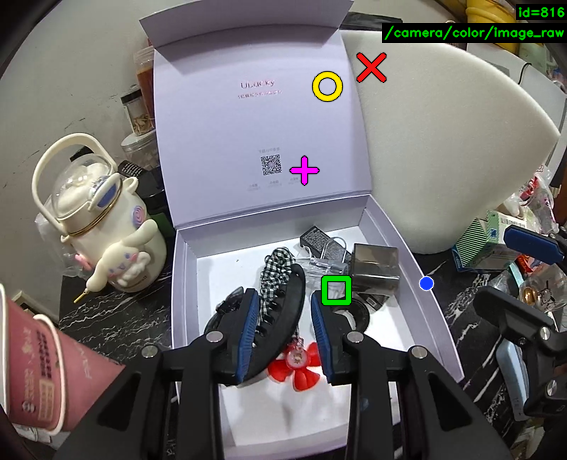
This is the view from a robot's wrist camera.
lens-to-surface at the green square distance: 215 millimeters.
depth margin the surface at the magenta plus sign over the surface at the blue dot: 50 millimeters.
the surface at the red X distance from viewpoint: 168 millimeters.
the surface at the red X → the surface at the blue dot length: 232 millimeters.
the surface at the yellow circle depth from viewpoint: 190 millimeters.
